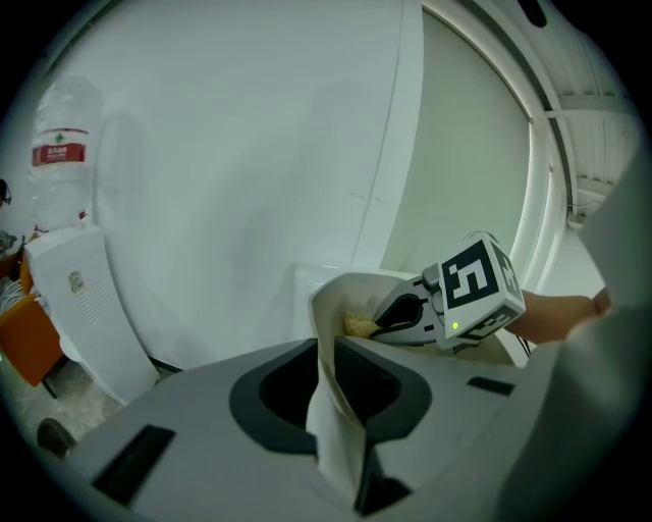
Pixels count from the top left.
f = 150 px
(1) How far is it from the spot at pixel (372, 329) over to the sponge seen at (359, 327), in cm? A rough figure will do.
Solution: ~2 centimeters
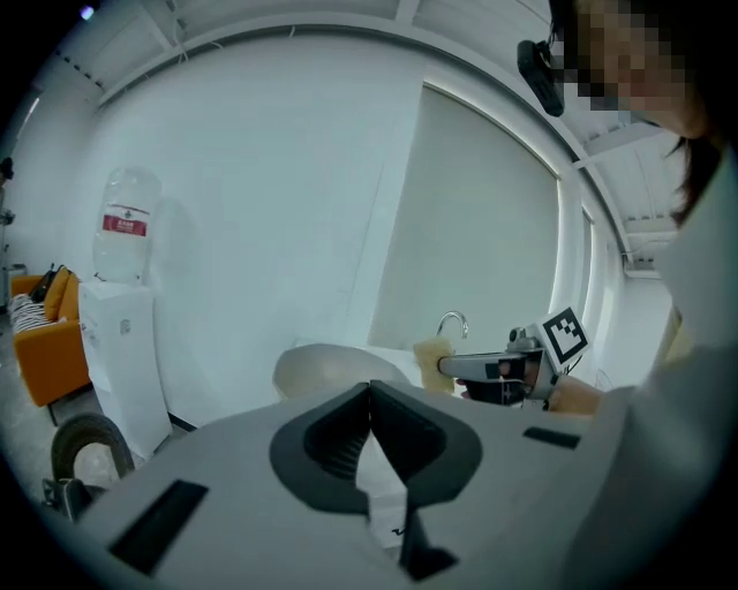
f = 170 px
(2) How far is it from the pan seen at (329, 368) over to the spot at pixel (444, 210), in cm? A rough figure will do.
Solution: ~90 centimeters
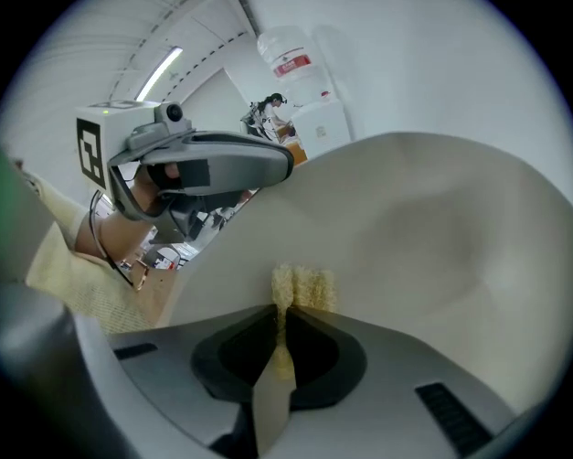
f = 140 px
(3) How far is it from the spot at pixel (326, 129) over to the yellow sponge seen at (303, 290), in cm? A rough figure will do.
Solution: ~86 centimeters
